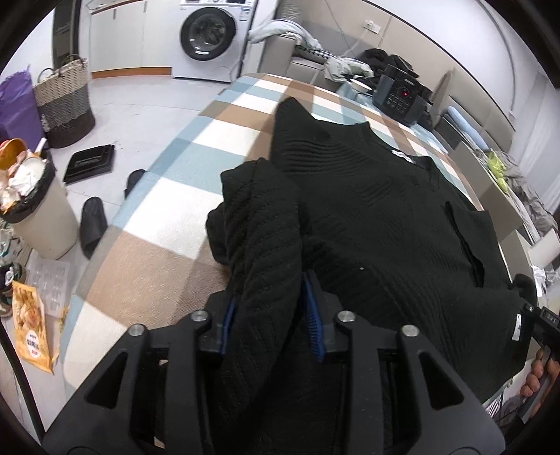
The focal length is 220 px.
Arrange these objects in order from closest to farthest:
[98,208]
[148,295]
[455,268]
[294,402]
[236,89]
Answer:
[294,402] → [148,295] → [455,268] → [236,89] → [98,208]

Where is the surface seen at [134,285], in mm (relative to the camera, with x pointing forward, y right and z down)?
(142, -111, 50)

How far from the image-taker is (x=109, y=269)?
0.463 ft

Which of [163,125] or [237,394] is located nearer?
[237,394]

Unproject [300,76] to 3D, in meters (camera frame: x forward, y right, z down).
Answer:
(1.361, 0.198, -1.109)

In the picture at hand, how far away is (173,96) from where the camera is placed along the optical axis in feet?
4.852

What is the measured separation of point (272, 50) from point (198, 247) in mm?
1687

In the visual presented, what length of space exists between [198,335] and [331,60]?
1.748m

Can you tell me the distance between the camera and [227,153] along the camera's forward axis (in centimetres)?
26.4

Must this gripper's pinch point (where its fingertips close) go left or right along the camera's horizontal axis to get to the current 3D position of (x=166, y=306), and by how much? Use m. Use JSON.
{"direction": "left", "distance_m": 0.081}

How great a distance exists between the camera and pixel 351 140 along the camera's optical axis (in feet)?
1.093

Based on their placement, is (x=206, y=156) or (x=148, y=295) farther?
(x=206, y=156)

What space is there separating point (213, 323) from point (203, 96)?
1.953m

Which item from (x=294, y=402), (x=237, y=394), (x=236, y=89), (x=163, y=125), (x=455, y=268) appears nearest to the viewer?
(x=237, y=394)

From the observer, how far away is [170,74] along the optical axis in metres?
1.776

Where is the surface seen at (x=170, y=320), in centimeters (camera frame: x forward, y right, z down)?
(13.5, -7.7, 7.2)

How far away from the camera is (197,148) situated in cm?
25.7

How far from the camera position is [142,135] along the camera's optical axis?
108.7cm

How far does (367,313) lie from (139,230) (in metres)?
0.201

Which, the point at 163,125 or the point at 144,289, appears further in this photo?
the point at 163,125

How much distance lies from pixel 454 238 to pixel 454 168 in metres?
0.445

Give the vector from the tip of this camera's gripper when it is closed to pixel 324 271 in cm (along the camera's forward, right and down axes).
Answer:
(1.4, 3.5, -0.1)

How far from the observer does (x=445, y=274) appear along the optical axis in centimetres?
18.0

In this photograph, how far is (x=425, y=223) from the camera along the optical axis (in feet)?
0.770

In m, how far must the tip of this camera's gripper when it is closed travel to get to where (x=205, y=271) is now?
0.067

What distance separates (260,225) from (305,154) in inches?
6.53

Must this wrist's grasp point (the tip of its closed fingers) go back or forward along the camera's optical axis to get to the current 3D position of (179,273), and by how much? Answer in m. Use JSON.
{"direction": "forward", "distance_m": 0.030}
